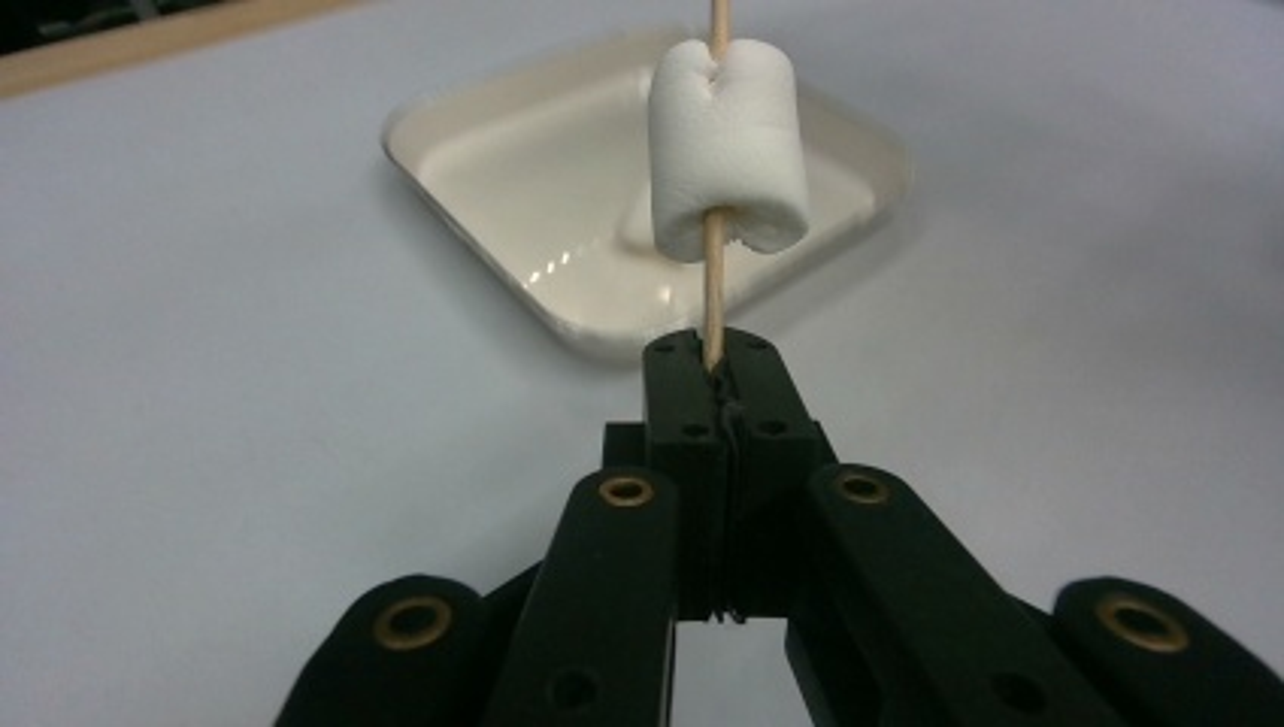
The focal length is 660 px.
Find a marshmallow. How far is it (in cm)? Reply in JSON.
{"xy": [725, 104], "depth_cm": 10.6}
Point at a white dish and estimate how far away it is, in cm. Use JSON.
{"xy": [519, 152], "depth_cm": 26.0}
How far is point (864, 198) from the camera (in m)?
0.245
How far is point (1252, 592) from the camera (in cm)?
15.6
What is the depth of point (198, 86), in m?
0.291
